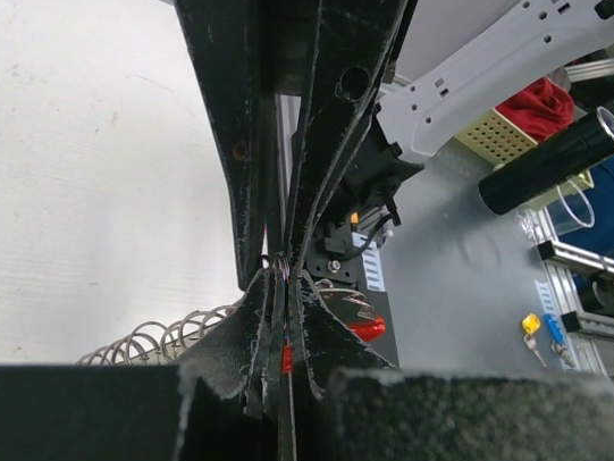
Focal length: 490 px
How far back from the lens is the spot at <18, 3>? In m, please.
Roughly 0.476 metres from the viewpoint.
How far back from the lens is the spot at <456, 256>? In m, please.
Roughly 0.707 metres from the viewpoint.
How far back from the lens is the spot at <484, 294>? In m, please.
Roughly 0.702 metres from the viewpoint.
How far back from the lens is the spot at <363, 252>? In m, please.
Roughly 0.598 metres from the viewpoint.
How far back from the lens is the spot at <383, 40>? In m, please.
Roughly 0.121 metres from the viewpoint.
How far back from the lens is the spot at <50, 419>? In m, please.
Roughly 0.031 metres from the viewpoint.
